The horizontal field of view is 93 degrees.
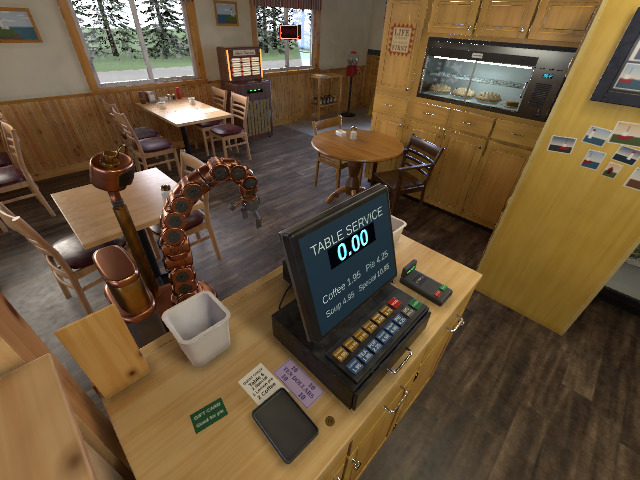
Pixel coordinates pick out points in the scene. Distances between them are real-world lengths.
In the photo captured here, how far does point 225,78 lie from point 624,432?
5653mm

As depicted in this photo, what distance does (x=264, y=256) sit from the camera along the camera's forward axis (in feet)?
9.112

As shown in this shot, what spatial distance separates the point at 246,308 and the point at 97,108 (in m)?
4.303

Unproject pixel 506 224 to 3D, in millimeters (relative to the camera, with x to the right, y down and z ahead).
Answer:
(1328, -110, 2146)

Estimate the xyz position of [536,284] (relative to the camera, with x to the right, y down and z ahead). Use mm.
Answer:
(1557, 320, 2168)

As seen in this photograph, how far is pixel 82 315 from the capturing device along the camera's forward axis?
2170mm

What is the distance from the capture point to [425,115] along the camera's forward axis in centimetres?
313.5

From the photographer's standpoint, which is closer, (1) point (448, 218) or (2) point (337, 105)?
(1) point (448, 218)

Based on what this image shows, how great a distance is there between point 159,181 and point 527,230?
265.2cm

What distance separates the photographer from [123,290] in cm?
109.5

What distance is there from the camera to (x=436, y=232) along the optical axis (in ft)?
10.513

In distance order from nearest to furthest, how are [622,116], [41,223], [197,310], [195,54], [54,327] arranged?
1. [197,310]
2. [622,116]
3. [54,327]
4. [41,223]
5. [195,54]

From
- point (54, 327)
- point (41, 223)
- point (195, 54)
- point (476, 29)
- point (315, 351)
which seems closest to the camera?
point (315, 351)

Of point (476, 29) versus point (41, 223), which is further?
point (41, 223)

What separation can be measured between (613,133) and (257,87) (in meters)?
4.531

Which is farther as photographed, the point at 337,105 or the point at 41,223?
the point at 337,105

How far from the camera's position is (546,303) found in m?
2.172

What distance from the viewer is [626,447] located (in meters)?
1.617

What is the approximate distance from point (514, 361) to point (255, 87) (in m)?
4.868

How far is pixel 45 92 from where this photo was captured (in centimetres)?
350.8

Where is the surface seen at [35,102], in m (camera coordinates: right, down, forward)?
(-3.282, -1.586, 3.477)

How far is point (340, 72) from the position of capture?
6.654m

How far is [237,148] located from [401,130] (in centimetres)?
261.4
